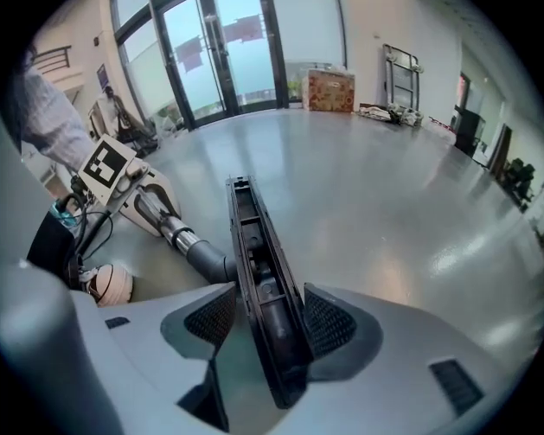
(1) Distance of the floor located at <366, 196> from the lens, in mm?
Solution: Around 264 millimeters
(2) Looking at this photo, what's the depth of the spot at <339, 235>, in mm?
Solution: Around 211 millimeters
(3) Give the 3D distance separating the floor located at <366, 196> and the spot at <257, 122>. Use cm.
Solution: Around 117.8 centimeters
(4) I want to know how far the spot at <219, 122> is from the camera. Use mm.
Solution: Around 1675 millimeters
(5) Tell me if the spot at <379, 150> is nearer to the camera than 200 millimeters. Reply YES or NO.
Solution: NO
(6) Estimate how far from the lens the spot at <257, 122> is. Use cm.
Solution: Around 104.0 centimeters
